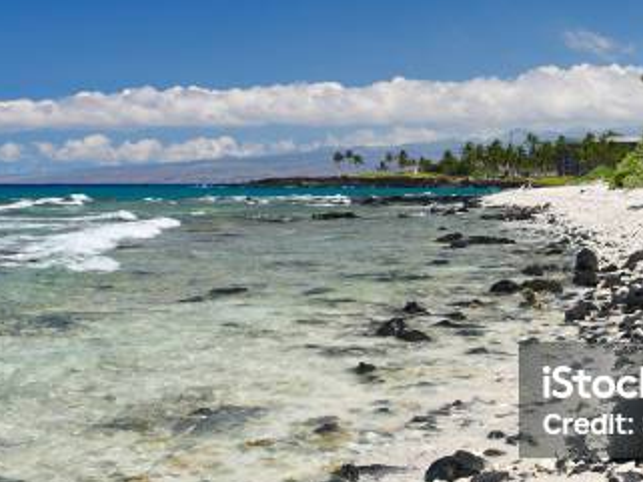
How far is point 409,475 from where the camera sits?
8.73m

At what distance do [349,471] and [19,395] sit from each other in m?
6.10

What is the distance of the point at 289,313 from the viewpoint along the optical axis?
1892 cm

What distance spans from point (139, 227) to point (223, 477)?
45.5 metres

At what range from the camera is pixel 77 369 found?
14.2m

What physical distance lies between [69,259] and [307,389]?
871 inches

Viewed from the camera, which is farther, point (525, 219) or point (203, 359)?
point (525, 219)

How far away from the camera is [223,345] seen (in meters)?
15.7

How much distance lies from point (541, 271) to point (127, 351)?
13248mm

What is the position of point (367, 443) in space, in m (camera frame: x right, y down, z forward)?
(0.56, 2.43, 9.87)

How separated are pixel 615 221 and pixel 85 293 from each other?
962 inches

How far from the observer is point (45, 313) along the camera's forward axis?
19.8 m

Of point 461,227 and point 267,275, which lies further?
point 461,227

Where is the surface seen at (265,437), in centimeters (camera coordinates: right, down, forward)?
(-68, 242, 1028)

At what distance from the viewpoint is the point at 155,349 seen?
15567mm

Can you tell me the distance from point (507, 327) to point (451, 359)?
9.45 ft

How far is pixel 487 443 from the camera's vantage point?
31.0 feet

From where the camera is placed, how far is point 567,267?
25.1 m

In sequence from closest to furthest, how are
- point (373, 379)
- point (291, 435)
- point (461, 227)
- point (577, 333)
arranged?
1. point (291, 435)
2. point (373, 379)
3. point (577, 333)
4. point (461, 227)

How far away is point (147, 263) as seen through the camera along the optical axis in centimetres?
3104

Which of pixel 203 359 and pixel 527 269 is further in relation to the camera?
pixel 527 269

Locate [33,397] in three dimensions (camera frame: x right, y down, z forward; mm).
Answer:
(-4180, 2292, 12561)

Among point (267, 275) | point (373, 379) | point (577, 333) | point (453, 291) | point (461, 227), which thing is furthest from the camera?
point (461, 227)
